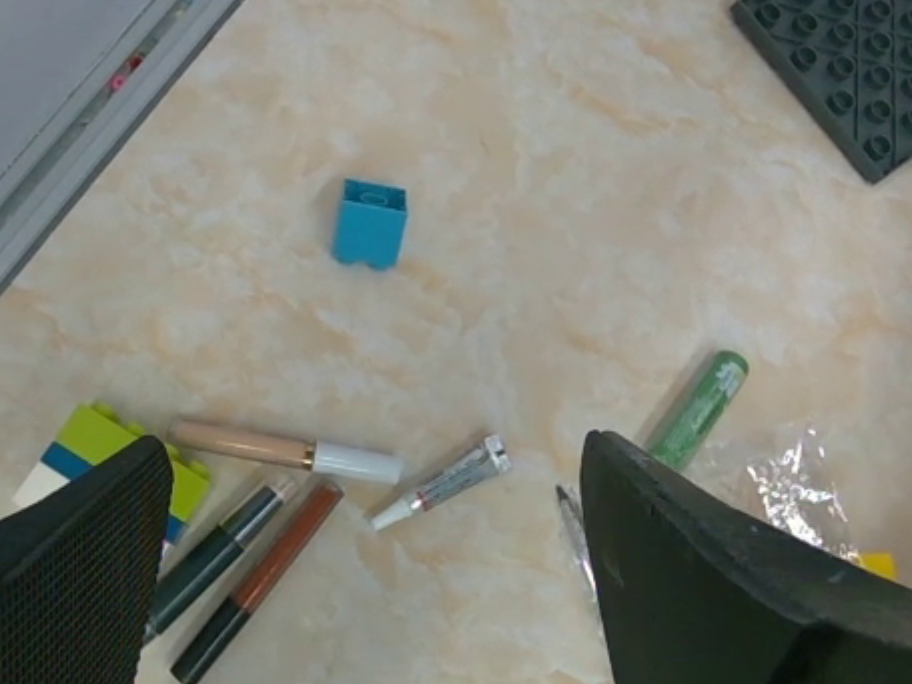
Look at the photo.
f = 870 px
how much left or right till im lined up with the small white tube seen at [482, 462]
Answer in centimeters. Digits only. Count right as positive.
4.9

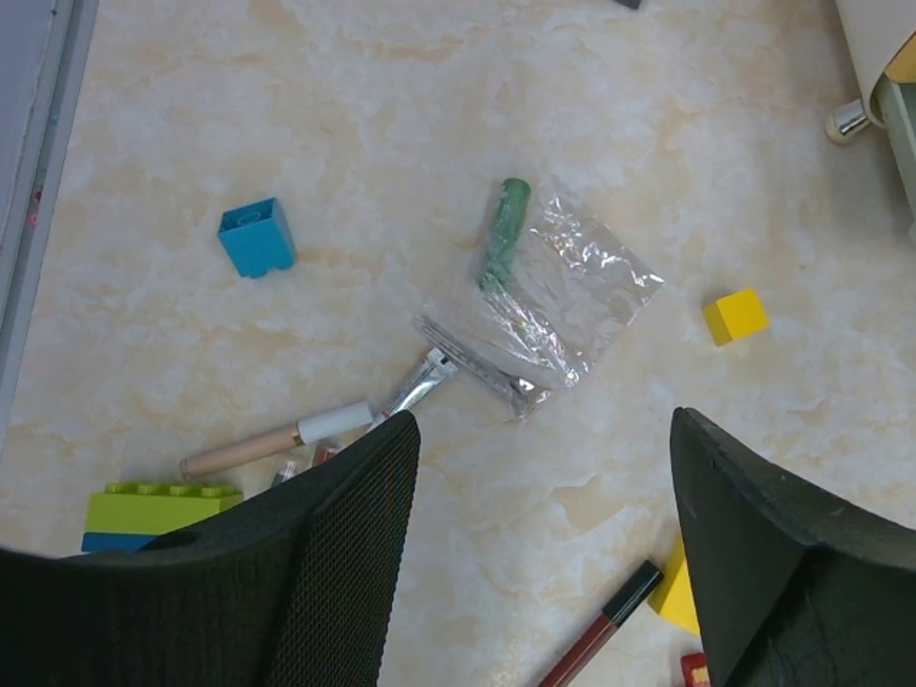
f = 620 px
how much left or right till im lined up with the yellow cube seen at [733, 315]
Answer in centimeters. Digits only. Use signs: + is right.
10.9

